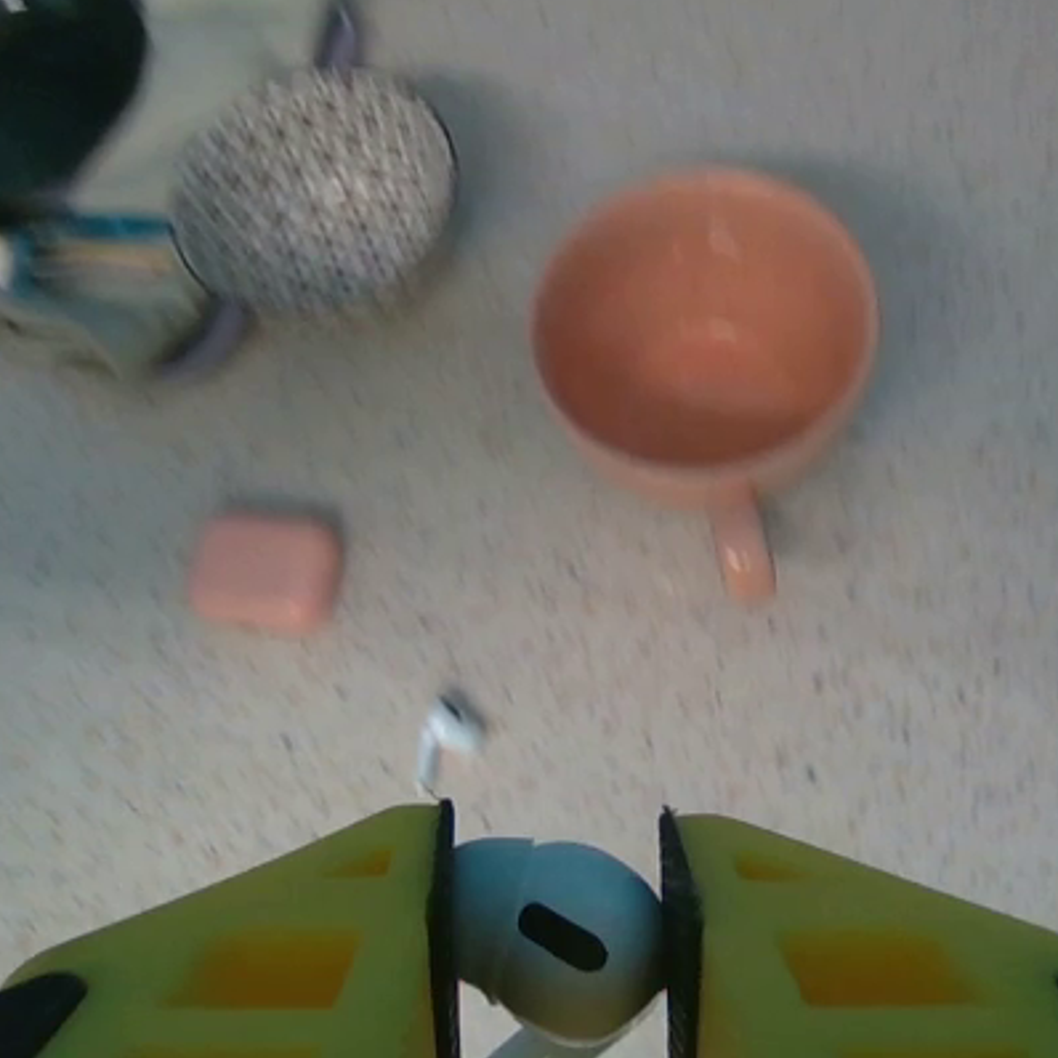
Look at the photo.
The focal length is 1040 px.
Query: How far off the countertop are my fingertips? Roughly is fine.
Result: 0.28 meters.
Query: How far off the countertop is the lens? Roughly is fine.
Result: 0.38 meters.
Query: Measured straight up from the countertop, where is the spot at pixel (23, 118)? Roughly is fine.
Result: 0.02 meters.
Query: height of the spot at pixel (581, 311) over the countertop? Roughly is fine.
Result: 0.05 meters.
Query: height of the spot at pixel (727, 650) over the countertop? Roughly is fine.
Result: 0.00 meters.
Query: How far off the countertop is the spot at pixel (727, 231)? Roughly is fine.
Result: 0.06 meters.
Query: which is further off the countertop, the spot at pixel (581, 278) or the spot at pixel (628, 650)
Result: The spot at pixel (581, 278).
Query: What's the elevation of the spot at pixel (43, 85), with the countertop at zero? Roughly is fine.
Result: 0.02 meters.
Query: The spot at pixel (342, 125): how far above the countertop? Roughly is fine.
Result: 0.04 meters.
